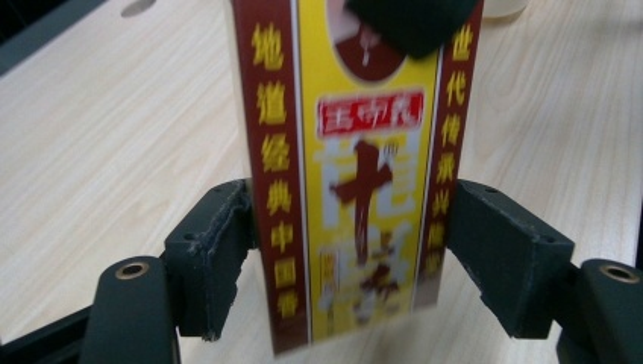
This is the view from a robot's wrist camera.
Does this frame include the packet? Return a boolean.
true

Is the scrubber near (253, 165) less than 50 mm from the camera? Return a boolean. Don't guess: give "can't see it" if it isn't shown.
can't see it

